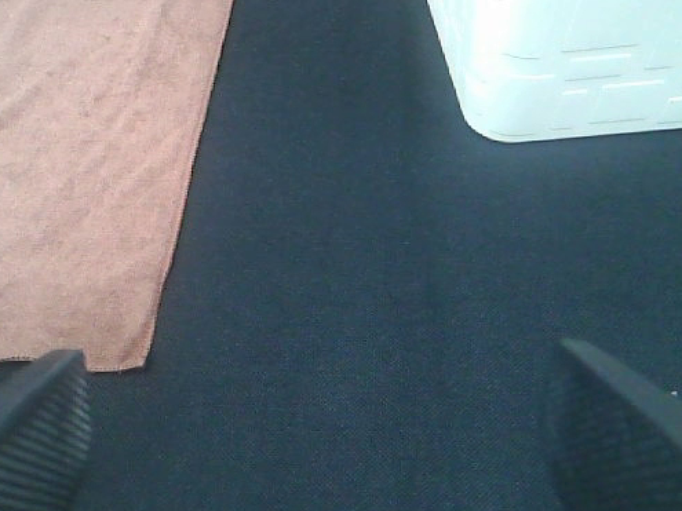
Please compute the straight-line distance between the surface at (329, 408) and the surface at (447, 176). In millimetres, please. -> 178 millimetres
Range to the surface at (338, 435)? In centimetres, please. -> 35.6 centimetres
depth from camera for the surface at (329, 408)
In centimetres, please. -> 36.4 centimetres
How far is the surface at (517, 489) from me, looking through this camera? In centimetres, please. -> 34.2 centimetres
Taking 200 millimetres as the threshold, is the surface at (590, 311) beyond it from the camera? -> yes
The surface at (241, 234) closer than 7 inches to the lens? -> no
